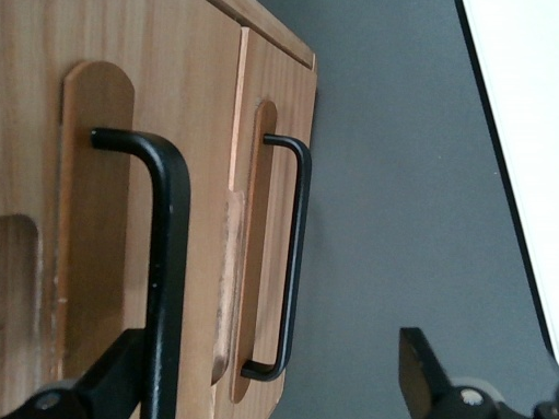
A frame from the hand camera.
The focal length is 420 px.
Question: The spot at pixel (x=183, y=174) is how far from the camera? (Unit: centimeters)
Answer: 13.9

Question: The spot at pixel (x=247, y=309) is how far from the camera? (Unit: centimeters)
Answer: 29.6

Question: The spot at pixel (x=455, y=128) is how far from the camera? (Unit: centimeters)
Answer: 35.3

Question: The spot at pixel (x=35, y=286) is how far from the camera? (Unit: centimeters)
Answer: 13.3

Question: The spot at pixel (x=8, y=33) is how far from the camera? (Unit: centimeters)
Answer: 11.0

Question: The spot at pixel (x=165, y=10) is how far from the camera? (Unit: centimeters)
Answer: 16.9

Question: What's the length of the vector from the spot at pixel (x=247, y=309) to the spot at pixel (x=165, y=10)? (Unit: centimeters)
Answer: 19.7

